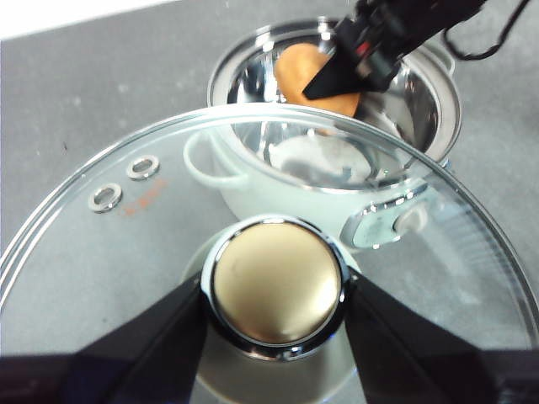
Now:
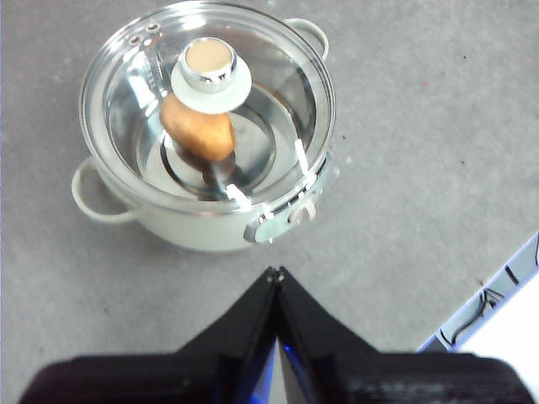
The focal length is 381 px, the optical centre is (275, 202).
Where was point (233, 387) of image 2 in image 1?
on the gripper
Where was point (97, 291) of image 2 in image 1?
[173, 274]
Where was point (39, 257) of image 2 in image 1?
[126, 230]
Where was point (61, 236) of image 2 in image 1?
[151, 215]
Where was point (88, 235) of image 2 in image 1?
[176, 219]
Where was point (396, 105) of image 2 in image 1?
[513, 149]
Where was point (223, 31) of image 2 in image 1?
hidden
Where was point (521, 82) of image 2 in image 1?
out of view
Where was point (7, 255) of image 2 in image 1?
[97, 223]
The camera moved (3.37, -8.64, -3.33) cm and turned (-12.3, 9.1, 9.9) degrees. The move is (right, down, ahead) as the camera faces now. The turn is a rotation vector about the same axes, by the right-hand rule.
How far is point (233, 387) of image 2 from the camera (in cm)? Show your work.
Same point in image 1: it moves with the camera, so can't triangulate
Estimated depth ≈ 6.7 cm
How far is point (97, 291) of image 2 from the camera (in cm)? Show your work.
Same point in image 1: (173, 274)
Lens distortion: small
With the camera's turn undone = (173, 274) rotated by (12.3, -9.1, -9.9) degrees = (116, 216)
Disparity in y = 216 − 291 = -75 px
Pixels from centre = 216 − 202 = 14 px
Depth = (focal length × move down − pixels from centre × move ahead) / disparity = (381 × (-8.64) − 14 × (-3.33)) / (-75) = (-3291.84 − (-46.62)) / (-75) = -3245.22 / (-75) = 43.3 cm
